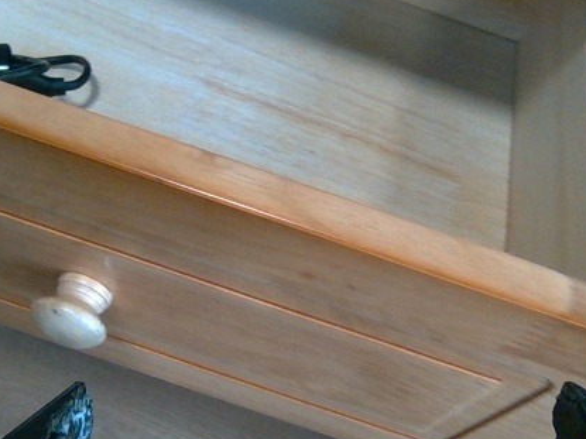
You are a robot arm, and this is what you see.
Q: Give me the depth of the open drawer seen at (281, 229). A rough figure will do.
A: 0.13 metres
Q: How far does the camera sit from the spot at (257, 336)? A rough figure will do.
A: 0.18 metres
Q: From the camera, how far is the spot at (13, 418)? A rough figure will do.
A: 0.46 metres
Q: Can you tell me which is farther away, the spot at (58, 85) or the spot at (13, 374)?
A: the spot at (13, 374)
Q: Depth estimate for the spot at (544, 171), please. A rough figure will do.
A: 0.27 metres
Q: Tell me the distance from the viewpoint to the spot at (538, 185). A rough figure will do.
A: 0.27 metres
Q: How far is the open drawer seen at (281, 229) to the spot at (58, 85)? A rough figure will do.
A: 0.20 metres
Q: Distance of the spot at (578, 218) from the lens? A rough figure will do.
A: 0.22 metres
